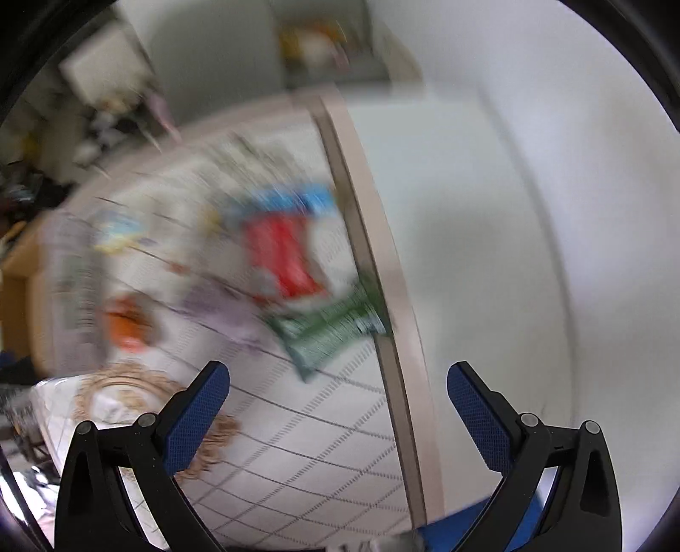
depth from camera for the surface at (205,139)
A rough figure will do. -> It's roughly 0.30 m from the lens.
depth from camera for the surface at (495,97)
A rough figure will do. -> It's roughly 0.33 m from the lens.
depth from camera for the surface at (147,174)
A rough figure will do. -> It's roughly 0.30 m from the lens.
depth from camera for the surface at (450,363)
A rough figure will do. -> It's roughly 0.27 m from the lens.
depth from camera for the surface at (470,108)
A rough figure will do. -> It's roughly 0.33 m from the lens.
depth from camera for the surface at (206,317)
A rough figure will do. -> It's roughly 0.27 m from the lens.
